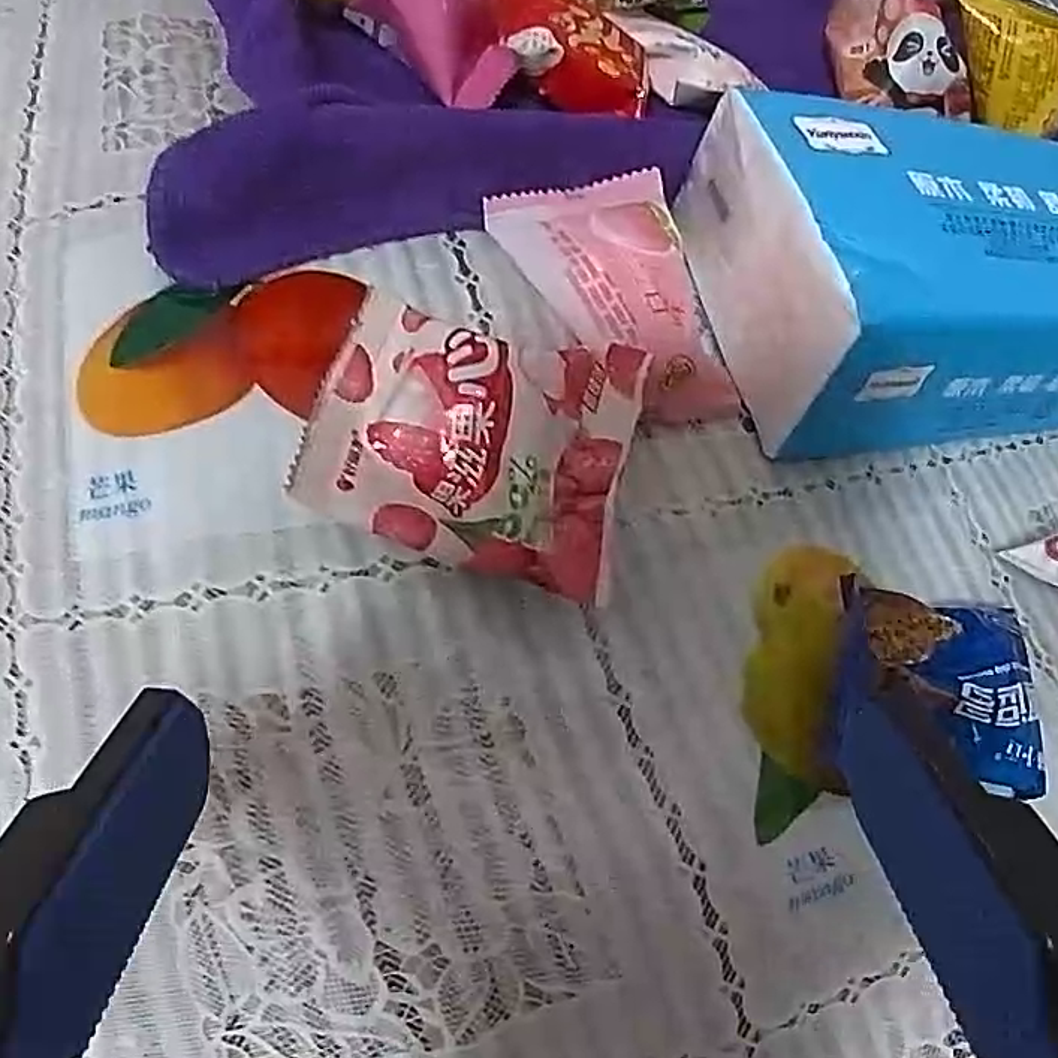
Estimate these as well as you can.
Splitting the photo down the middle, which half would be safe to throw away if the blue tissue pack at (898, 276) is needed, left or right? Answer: left
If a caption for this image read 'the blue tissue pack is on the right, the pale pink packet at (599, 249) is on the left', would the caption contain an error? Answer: no
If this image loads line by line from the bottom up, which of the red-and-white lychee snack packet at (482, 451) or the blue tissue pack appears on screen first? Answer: the red-and-white lychee snack packet
